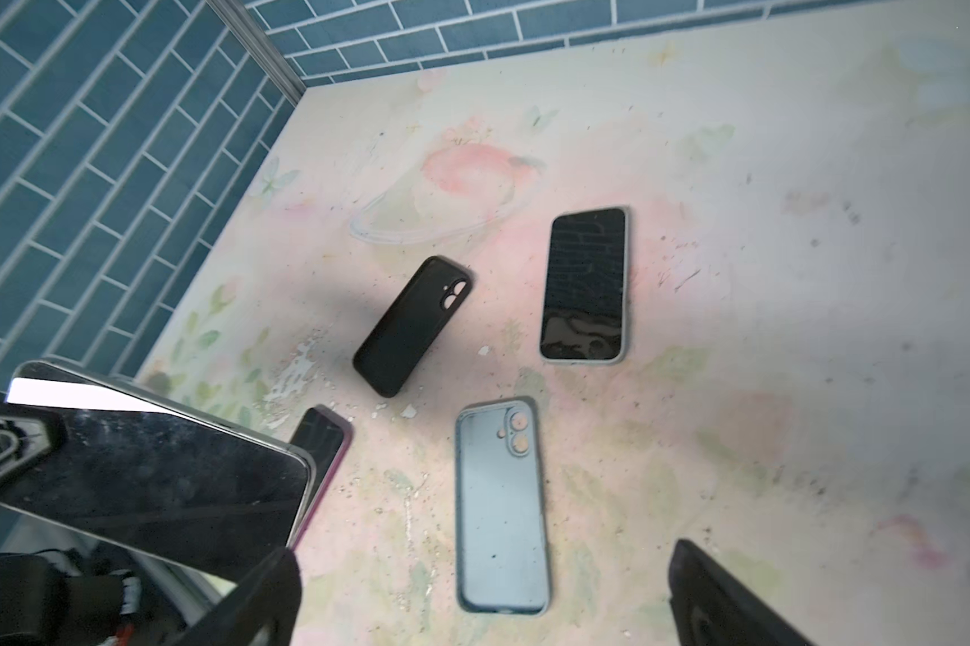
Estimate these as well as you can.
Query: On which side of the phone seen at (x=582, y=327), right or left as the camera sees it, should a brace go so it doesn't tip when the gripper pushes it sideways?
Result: right
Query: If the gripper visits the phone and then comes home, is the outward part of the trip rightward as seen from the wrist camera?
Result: yes
